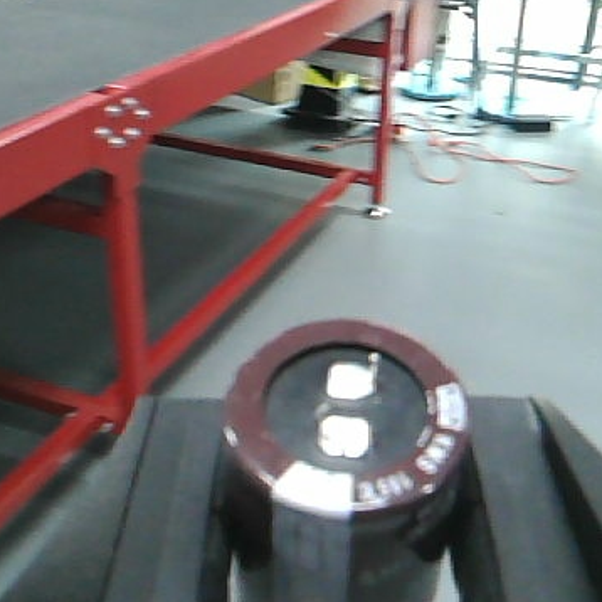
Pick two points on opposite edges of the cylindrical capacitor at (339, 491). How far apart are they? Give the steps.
Physical size ≈ 2.5 cm
Endpoints: (227, 491), (454, 491)
Size in the image = 454 − 227 = 227 px
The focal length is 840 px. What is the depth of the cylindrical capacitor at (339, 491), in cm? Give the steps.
Depth = focal length × physical size ÷ size in the image = 840 × 2.5 ÷ 227 = 9.3 cm
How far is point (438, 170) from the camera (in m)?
2.959
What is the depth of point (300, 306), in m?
2.137
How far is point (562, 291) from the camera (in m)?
2.224
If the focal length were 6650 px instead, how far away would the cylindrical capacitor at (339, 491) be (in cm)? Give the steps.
Depth = focal length × physical size ÷ size in the image = 6650 × 2.5 ÷ 227 = 73.2 cm
